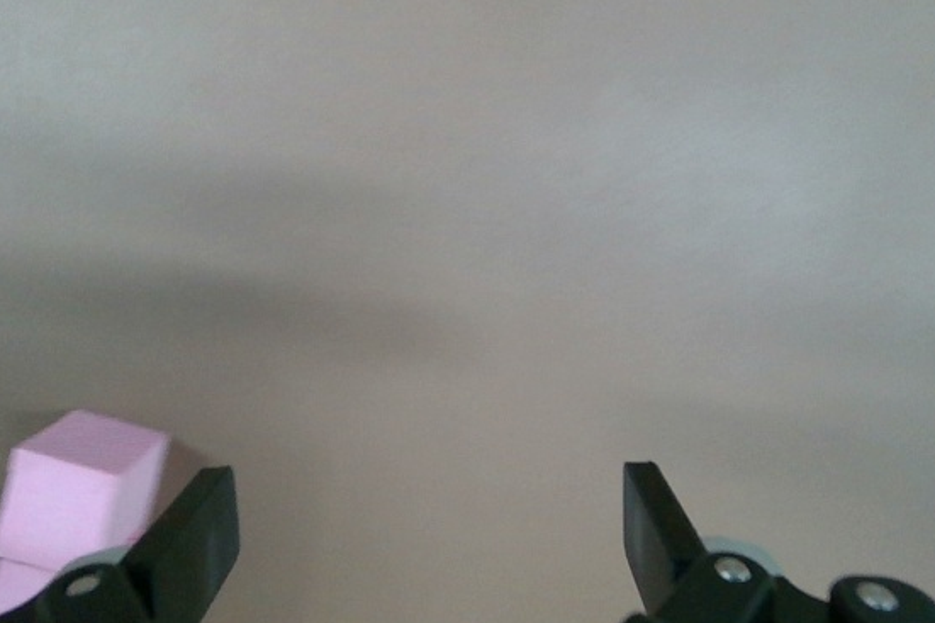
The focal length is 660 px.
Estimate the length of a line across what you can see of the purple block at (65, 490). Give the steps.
Physical size ≈ 8.7 cm
Edge pixels: (6, 475), (149, 512)
Apparent size = sqrt((149 - 6)^2 + (512 - 475)^2) = 148 px
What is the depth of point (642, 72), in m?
0.398
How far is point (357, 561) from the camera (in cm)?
42.6
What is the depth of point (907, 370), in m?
0.418
